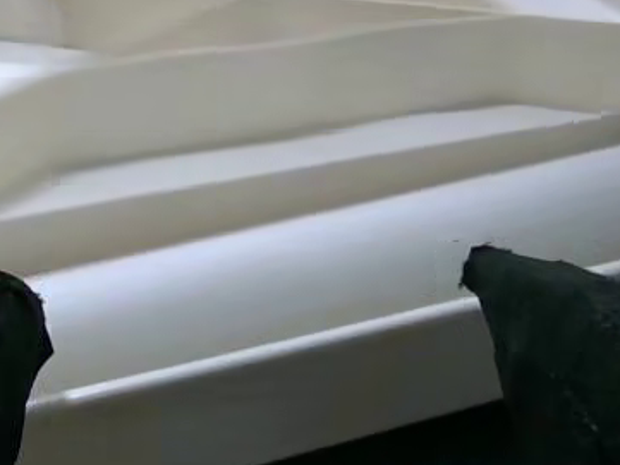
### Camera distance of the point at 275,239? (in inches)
Looks like 5.7 in.

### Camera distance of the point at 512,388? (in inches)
Looks like 3.9 in.

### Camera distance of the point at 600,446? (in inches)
Looks like 3.0 in.

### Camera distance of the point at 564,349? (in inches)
Looks like 3.3 in.

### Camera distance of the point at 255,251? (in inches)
Looks like 5.5 in.

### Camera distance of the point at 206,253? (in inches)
Looks like 5.5 in.

